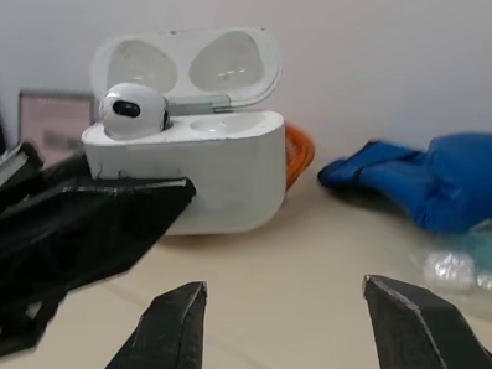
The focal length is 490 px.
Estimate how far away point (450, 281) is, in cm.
46.8
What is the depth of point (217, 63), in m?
0.152
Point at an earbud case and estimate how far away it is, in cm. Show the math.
Location: (213, 72)
Opposite edges: (177, 31), (188, 232)
Span in the image = sqrt((188 - 177)**2 + (232 - 31)**2) = 201 px
Actual span ~ 6.2 cm
Distance = focal length * actual span / span in the image = 490 * 6.2 / 201 = 15.1 cm
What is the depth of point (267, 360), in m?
0.416
